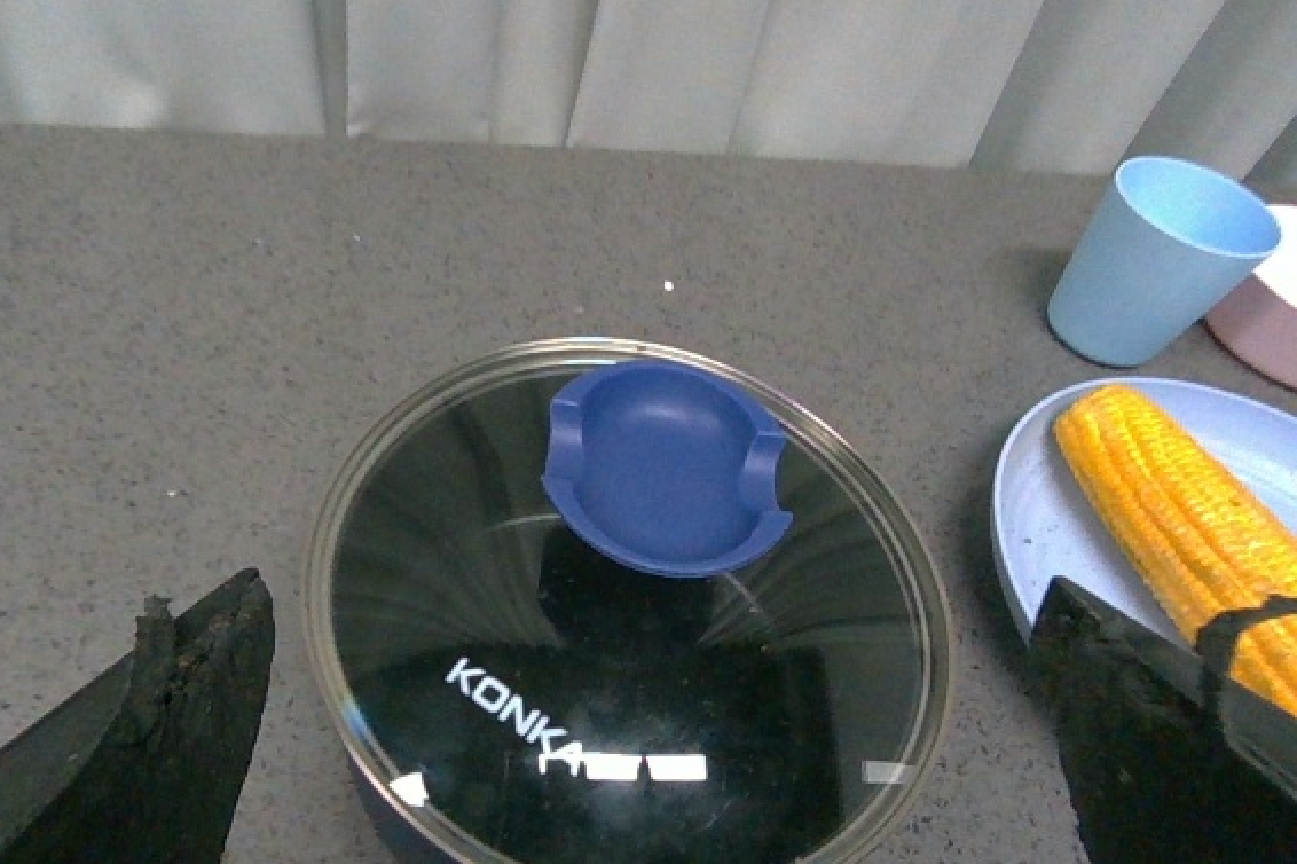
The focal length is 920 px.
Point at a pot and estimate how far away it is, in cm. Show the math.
Location: (514, 723)
Opposite edges: (311, 549), (930, 755)
Span in pixels = sqrt((930 - 311)^2 + (755 - 549)^2) = 652 px
Physical span ≈ 16.2 cm
Depth = focal length * physical span / span in pixels = 920 * 16.2 / 652 = 22.9 cm
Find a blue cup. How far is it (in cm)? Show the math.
Location: (1130, 289)
Opposite edges: (1116, 364), (1214, 173)
Span in pixels = sqrt((1214 - 1116)^2 + (364 - 173)^2) = 215 px
Physical span ≈ 10.3 cm
Depth = focal length * physical span / span in pixels = 920 * 10.3 / 215 = 44.1 cm
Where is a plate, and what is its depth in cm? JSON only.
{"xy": [1050, 535], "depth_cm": 38.1}
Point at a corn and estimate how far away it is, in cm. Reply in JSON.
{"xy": [1213, 553], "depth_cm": 33.0}
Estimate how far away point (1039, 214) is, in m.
0.56
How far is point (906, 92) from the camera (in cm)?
53.0
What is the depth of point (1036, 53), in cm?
54.6
